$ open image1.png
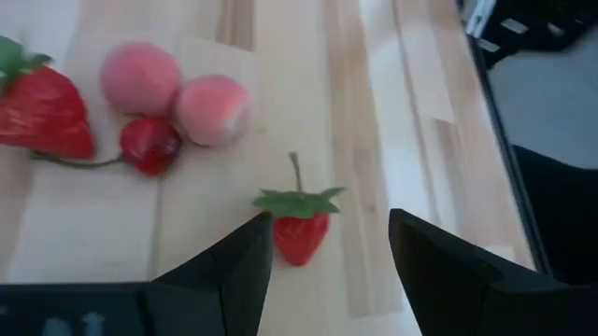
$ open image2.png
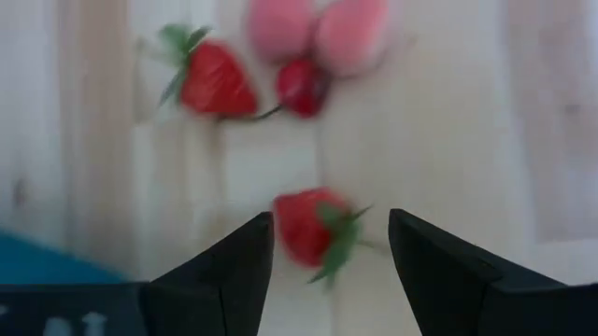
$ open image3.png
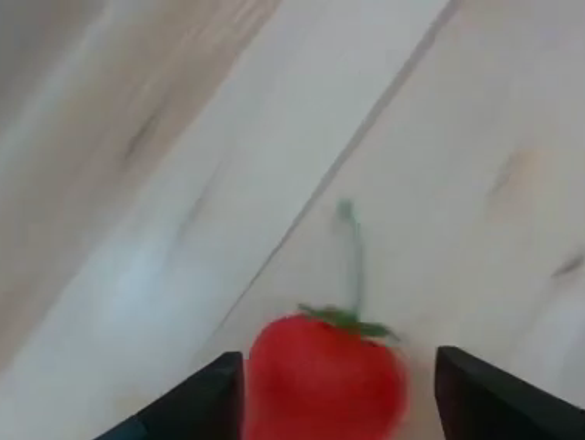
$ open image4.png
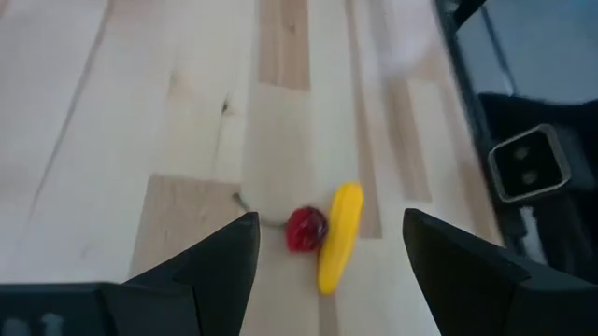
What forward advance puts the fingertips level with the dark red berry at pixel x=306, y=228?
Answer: Approx. 37 millimetres
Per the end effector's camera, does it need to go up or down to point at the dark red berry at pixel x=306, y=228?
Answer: Down
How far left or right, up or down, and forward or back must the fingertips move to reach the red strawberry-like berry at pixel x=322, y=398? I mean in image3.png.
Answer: 2 millimetres to the left, 16 millimetres down and 14 millimetres forward
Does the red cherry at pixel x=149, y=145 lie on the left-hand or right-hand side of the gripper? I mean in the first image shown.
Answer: Left
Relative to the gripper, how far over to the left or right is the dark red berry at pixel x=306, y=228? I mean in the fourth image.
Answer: 8 millimetres to the left
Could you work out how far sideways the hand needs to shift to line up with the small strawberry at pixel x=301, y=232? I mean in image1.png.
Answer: 11 millimetres to the left
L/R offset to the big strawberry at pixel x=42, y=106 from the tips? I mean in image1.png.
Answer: 99 millimetres to the left
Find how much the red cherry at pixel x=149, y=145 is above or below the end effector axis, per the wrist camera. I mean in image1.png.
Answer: 23 millimetres up
